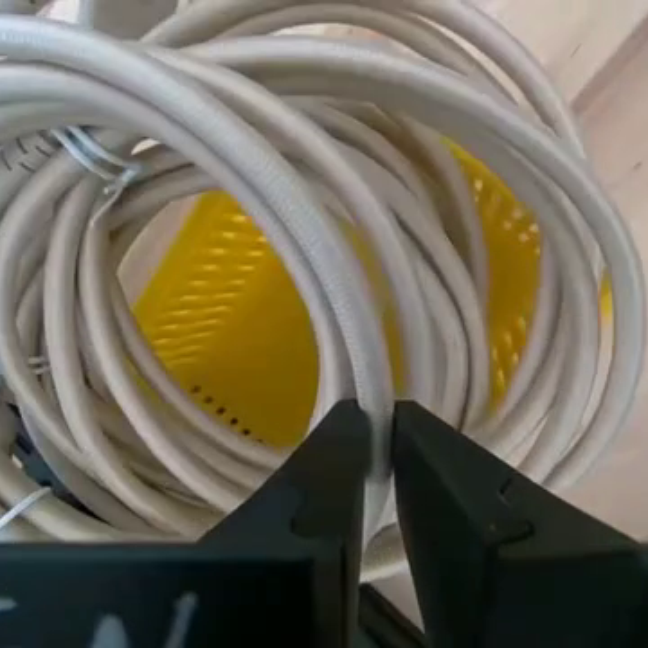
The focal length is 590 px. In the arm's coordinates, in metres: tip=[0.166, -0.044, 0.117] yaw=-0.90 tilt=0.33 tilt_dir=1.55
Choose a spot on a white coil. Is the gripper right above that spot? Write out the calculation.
White coil: pixel (357, 389)
Going straight down, the gripper lands at: (438, 329)
Offset right in the picture ~ -0.005 m
Offset up in the picture ~ 0.009 m (measured in the arm's xy plane; from this camera angle, the point appears below the landing spot)
Picture right, in the arm's axes = (cos(yaw), sin(yaw)) = (cos(-0.90), sin(-0.90)) = (0.622, -0.783)
Picture up, in the arm's axes = (-sin(yaw), cos(yaw)) = (0.783, 0.622)
Move = offset right * picture right + offset up * picture up = -0.005 * (0.622, -0.783) + 0.009 * (0.783, 0.622) = (0.004, 0.010) m
Target = tip + move = (0.166, -0.044) + (0.004, 0.010) = (0.170, -0.034) m
Distance to move = sqrt(0.004**2 + 0.010**2) = 0.011 m
Lined up (within 0.02 m)? 0.011 < 0.02, so yes
